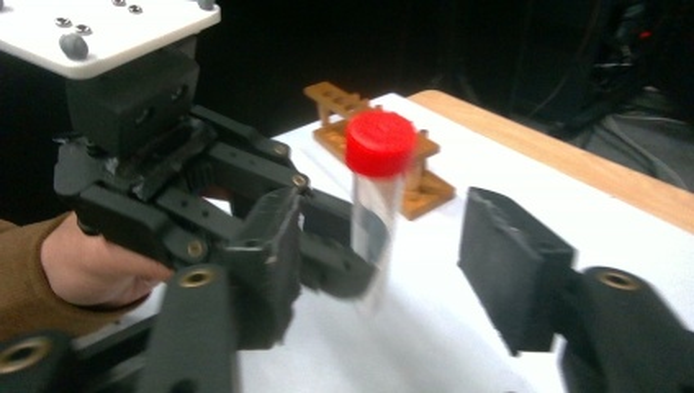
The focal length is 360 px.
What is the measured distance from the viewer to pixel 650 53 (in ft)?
5.211

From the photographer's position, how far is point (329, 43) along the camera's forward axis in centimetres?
123.6

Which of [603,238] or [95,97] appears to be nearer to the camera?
[95,97]

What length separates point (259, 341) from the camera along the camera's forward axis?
78mm

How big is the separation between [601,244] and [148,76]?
1.298 ft

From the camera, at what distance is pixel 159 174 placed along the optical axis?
0.500 feet

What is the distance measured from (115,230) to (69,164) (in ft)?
0.115

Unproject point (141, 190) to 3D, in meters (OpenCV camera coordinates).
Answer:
(-0.083, -0.002, 0.144)

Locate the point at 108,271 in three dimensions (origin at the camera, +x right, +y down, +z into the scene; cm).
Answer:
(-11.7, 3.7, 17.3)

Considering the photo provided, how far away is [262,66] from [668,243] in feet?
3.362

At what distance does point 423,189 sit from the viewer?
416 millimetres

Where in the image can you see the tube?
(372, 213)

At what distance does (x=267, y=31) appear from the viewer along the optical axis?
105.2cm

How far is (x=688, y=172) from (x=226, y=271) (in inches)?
71.11

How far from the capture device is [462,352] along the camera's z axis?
0.276 metres

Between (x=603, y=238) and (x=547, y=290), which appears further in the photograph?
(x=603, y=238)

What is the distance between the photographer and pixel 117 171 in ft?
0.483

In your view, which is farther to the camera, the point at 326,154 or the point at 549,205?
the point at 326,154
